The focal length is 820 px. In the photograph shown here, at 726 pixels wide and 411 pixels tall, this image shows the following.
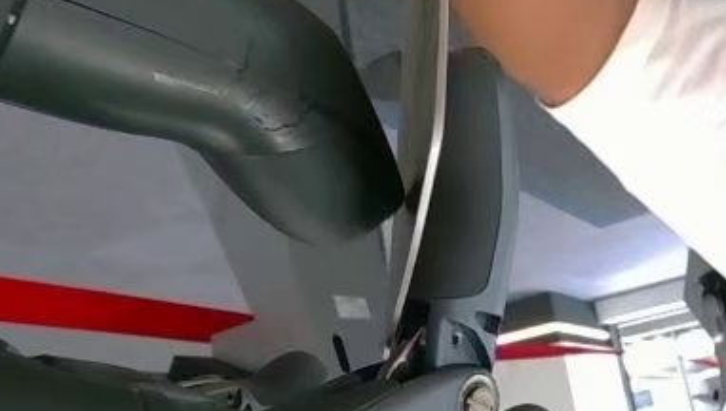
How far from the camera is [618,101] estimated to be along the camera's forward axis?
0.53 m

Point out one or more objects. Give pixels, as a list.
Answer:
- ID card (422, 105)

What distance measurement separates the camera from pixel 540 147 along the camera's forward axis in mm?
3164

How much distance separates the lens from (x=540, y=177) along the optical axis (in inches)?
136.43

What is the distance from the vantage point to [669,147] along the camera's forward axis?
0.54 m

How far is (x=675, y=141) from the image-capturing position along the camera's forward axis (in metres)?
0.54

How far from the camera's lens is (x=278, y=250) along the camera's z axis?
3.312 ft
